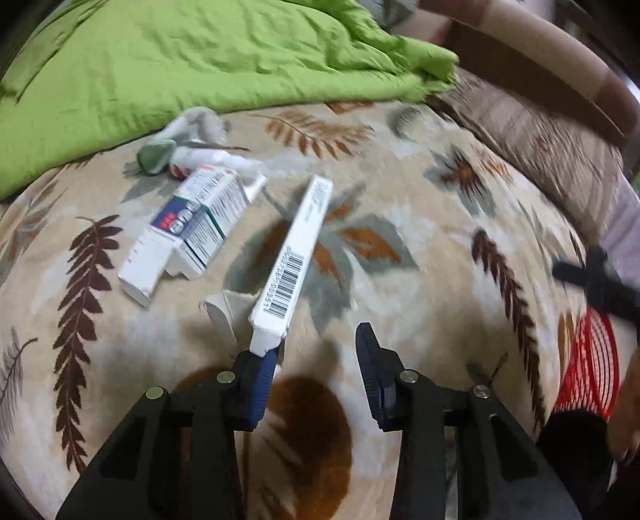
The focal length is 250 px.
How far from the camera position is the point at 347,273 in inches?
6.91

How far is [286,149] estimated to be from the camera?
25.5cm

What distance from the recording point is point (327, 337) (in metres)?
0.14

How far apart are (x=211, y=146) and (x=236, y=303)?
20.0 cm

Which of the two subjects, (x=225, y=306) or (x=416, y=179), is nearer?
(x=225, y=306)

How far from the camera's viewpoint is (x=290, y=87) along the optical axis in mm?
313

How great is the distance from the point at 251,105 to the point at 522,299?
430mm

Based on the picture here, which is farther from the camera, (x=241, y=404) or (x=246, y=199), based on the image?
(x=246, y=199)

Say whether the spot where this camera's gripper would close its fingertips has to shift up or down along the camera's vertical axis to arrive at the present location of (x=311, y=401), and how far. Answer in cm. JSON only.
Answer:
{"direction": "down", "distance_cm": 3.9}

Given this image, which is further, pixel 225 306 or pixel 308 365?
pixel 308 365

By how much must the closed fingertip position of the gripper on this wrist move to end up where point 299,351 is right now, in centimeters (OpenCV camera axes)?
(-1.1, 1.4, 0.6)

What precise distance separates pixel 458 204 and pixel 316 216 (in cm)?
21.0

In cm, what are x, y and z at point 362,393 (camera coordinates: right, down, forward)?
(2.5, 7.3, 12.6)

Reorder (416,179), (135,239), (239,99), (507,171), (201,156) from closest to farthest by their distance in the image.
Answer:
1. (135,239)
2. (201,156)
3. (416,179)
4. (239,99)
5. (507,171)

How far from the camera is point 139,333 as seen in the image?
12.4cm

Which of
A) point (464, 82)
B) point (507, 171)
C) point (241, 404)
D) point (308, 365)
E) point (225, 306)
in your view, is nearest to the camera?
point (241, 404)

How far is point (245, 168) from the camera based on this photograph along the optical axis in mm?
187

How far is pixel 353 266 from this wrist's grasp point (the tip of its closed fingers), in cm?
6.6

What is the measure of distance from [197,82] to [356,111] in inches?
10.68

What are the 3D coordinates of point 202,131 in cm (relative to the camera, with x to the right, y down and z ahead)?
(-12.1, -14.1, 20.8)

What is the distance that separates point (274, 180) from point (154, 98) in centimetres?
24.3

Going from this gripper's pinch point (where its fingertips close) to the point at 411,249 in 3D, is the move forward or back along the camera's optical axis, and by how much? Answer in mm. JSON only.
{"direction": "forward", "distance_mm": 66}

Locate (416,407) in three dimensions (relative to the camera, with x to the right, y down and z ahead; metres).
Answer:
(0.030, 0.043, 0.062)

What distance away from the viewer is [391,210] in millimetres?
218

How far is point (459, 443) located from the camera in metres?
0.06

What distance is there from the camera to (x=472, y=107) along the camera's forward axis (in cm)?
42.9
